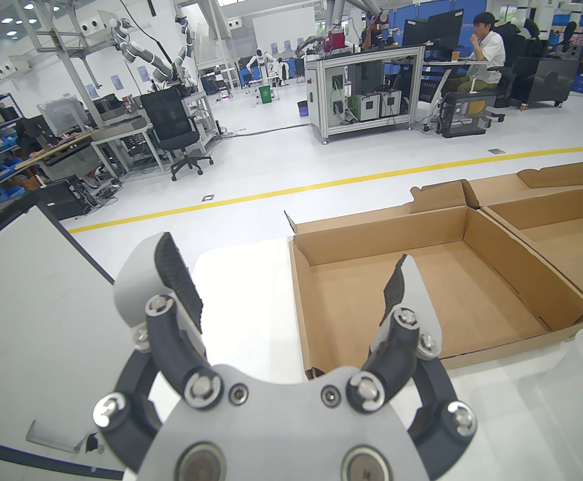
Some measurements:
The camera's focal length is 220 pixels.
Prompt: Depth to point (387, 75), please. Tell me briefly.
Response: From the lens, point (387, 75) is about 3151 millimeters away.

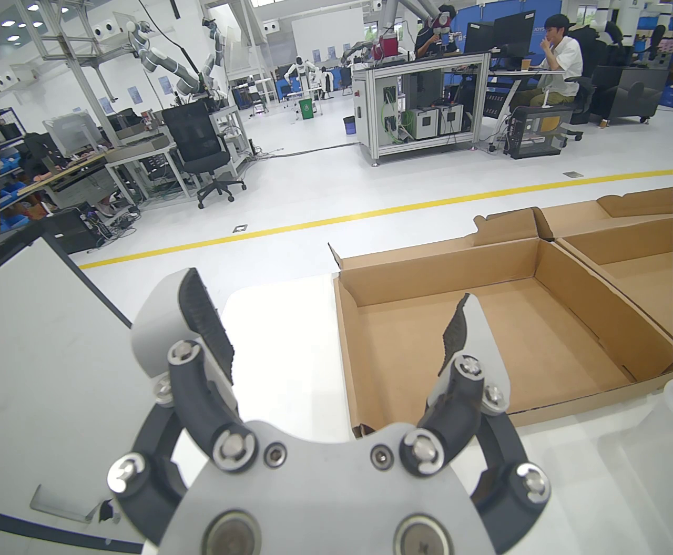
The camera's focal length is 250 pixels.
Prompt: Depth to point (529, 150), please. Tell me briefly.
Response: From the lens, point (529, 150) is about 2471 millimeters away.

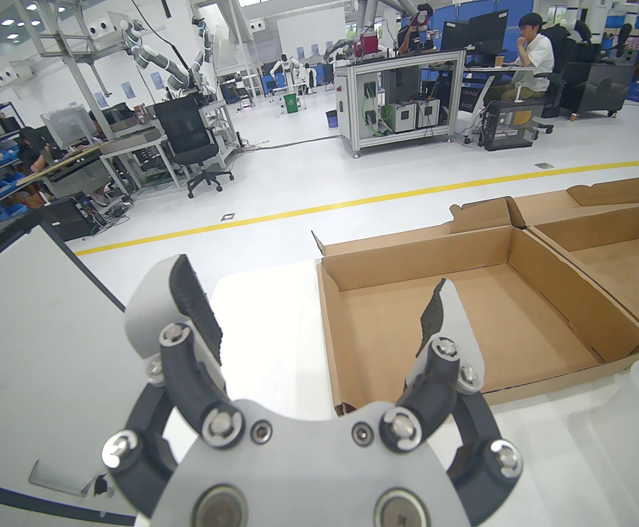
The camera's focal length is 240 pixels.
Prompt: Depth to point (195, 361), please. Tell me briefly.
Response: From the lens, point (195, 361) is about 73 millimeters away.

